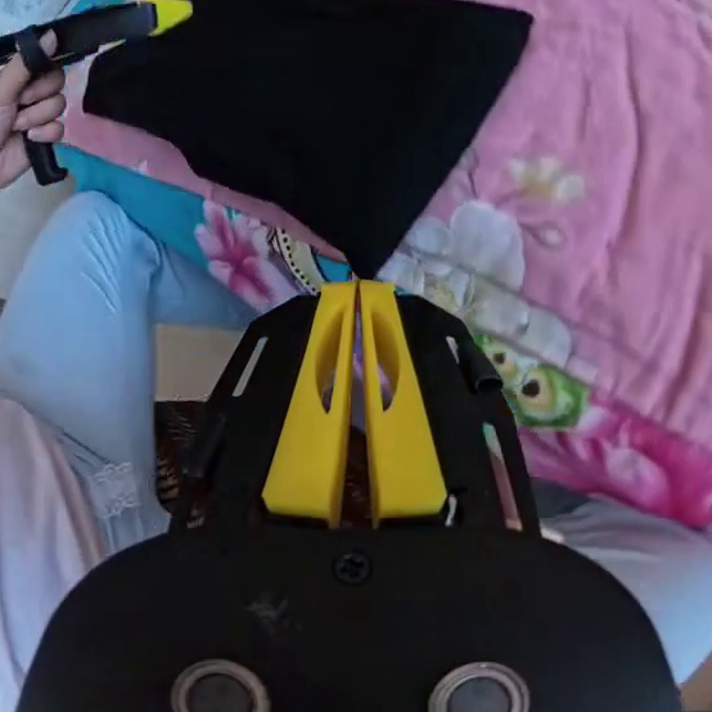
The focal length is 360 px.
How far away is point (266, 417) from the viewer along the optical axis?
77 millimetres

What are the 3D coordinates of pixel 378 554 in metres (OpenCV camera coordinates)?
(0.003, 0.031, 0.053)

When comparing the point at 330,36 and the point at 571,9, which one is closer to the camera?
the point at 571,9

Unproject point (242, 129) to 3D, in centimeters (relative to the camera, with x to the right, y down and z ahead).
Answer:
(-8.3, -15.9, 21.5)

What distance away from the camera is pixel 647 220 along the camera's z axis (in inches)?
5.15

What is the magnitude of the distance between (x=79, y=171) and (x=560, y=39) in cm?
60.3

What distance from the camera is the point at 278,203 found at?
0.708ft

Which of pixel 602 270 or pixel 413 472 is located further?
pixel 602 270

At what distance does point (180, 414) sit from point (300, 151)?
353 mm

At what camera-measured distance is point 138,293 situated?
13.59 inches

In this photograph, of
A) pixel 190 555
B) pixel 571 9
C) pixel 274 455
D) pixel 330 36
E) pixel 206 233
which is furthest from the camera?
pixel 206 233

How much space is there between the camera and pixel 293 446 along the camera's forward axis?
2.85 inches

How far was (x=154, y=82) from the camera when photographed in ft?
0.830

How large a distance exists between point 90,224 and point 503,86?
0.429 metres

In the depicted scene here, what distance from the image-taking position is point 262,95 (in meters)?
0.208

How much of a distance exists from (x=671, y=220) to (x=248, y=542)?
205 mm

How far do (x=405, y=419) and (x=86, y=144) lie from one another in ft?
1.789

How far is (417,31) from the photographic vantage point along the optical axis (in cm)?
16.1

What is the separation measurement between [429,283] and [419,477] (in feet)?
0.445

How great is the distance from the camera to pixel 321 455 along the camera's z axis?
7.1cm

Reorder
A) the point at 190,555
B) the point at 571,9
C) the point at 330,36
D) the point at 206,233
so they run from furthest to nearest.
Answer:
the point at 206,233 > the point at 330,36 > the point at 571,9 > the point at 190,555

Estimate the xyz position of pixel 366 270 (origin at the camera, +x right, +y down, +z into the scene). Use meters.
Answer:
(0.006, -0.047, 0.196)

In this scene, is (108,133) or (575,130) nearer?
(575,130)
